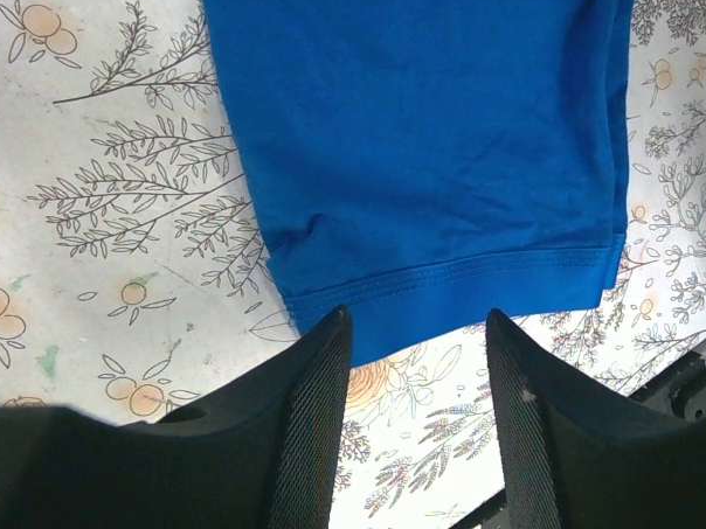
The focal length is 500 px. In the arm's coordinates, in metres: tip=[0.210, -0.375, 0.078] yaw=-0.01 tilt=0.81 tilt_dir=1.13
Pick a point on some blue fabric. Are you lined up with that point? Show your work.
Blue fabric: pixel (423, 84)
Spot straight below the gripper: (369, 283)
Gap right in the picture ≈ 0.025 m
Gap up in the picture ≈ 0.077 m
Picture right, in the arm's axes = (cos(yaw), sin(yaw)) = (cos(-0.01), sin(-0.01)) = (1.000, -0.010)
Picture up, in the arm's axes = (-sin(yaw), cos(yaw)) = (0.010, 1.000)
Move = gap right * picture right + gap up * picture up = 0.025 * (1.000, -0.010) + 0.077 * (0.010, 1.000) = (0.026, 0.077) m
Goal = tip + move = (0.210, -0.375) + (0.026, 0.077) = (0.236, -0.298) m
Length of the move = sqrt(0.026^2 + 0.077^2) = 0.081 m
Lined up (within 0.02 m)? 0.081 >= 0.02, so no
